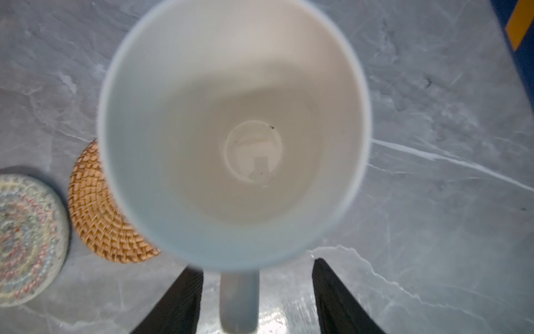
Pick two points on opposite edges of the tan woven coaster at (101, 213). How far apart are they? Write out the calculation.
Actual span ≈ 9.4 cm
Opposite edges: (74, 166), (130, 262)
Span in pixels = √((130 − 74)² + (262 − 166)²) = 111 px
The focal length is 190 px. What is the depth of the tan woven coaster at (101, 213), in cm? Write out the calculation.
Distance = focal length × actual span ÷ span in pixels = 190 × 9.4 ÷ 111 = 16.1 cm
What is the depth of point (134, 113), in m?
0.064
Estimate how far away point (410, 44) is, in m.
0.165
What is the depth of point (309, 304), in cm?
15.8
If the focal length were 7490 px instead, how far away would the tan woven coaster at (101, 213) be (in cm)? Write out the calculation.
Distance = focal length × actual span ÷ span in pixels = 7490 × 9.4 ÷ 111 = 634.3 cm
